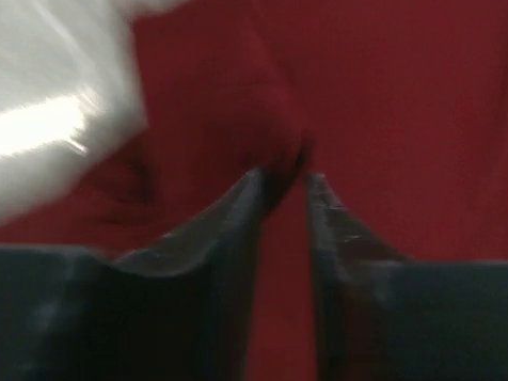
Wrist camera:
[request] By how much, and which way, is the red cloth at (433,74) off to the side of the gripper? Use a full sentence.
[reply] The side offset from the fingertips to the red cloth at (433,74) works out to 11.1 cm right.
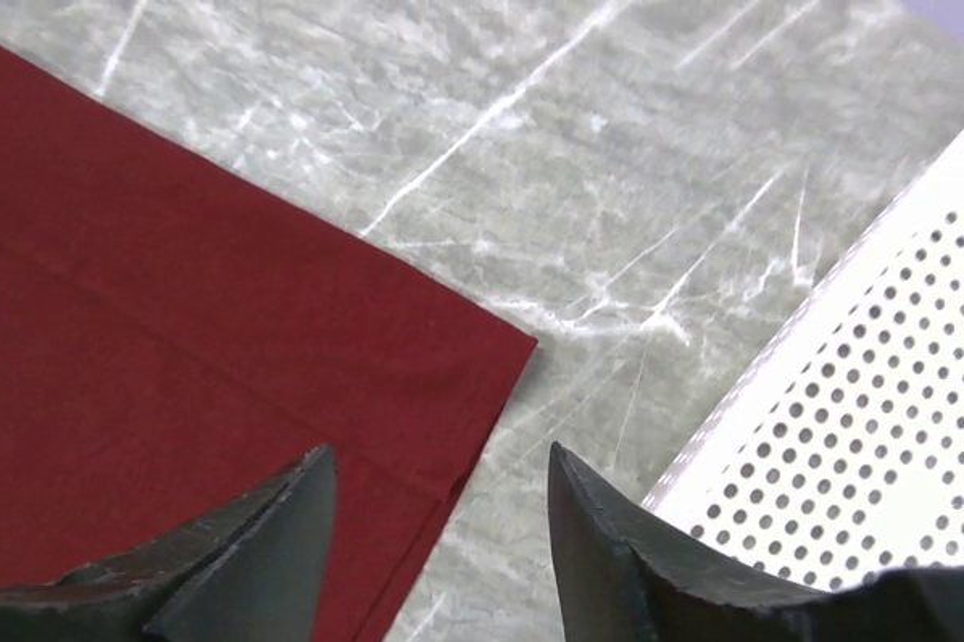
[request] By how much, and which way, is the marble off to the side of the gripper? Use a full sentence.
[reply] The side offset from the fingertips to the marble works out to 8.5 cm right.
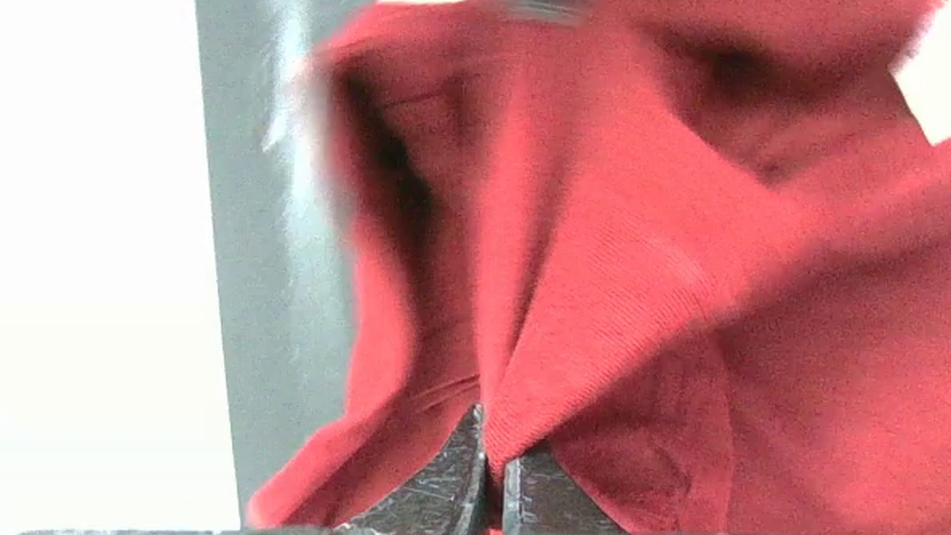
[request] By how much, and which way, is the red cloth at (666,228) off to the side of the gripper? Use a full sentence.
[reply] The side offset from the fingertips to the red cloth works out to 3.2 cm right.
